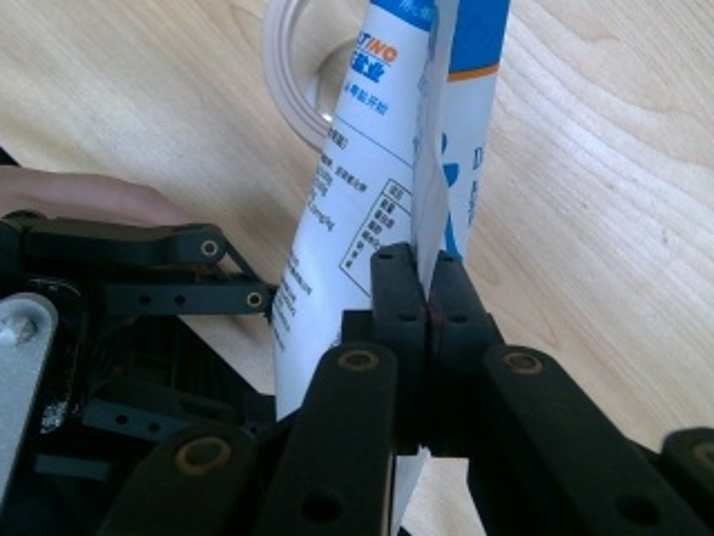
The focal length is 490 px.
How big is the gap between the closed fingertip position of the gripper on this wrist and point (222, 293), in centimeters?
7.1

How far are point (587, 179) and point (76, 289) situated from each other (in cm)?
23.7

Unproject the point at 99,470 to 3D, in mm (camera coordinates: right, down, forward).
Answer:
(-82, 65, 157)

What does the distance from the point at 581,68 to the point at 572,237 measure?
88 millimetres

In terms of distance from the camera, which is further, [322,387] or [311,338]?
[311,338]

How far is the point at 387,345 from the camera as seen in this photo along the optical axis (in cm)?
8.1

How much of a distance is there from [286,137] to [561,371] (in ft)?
0.705

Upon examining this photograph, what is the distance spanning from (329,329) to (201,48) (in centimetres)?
18.8

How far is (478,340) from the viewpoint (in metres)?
0.079

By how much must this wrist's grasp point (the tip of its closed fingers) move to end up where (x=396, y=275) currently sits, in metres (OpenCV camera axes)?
(-0.004, -0.005, -0.011)

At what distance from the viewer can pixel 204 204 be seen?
26.2cm

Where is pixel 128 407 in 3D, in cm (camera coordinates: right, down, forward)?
(-7.4, 4.5, 15.8)

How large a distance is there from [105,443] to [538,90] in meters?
0.248

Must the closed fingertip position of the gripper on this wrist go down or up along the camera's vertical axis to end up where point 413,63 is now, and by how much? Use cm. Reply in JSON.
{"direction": "up", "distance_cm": 5.5}

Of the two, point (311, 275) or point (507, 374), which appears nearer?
point (507, 374)

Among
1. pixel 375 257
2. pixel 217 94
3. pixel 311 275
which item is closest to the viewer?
pixel 375 257

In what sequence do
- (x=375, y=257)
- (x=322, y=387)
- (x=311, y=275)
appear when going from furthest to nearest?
1. (x=311, y=275)
2. (x=375, y=257)
3. (x=322, y=387)

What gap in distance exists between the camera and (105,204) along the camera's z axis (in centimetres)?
17.7

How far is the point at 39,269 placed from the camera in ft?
0.465

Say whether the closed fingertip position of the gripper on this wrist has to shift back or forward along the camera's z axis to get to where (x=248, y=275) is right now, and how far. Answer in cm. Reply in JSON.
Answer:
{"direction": "forward", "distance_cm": 5.4}

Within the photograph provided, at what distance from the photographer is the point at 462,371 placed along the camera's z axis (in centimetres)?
8.1

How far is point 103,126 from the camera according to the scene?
0.261 m

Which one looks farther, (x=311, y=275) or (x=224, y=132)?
(x=224, y=132)

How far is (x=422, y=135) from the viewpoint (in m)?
0.110

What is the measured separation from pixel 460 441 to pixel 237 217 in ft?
0.671

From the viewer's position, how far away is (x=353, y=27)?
0.250 metres

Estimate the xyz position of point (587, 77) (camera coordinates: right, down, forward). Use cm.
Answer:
(12.0, -9.9, 24.7)
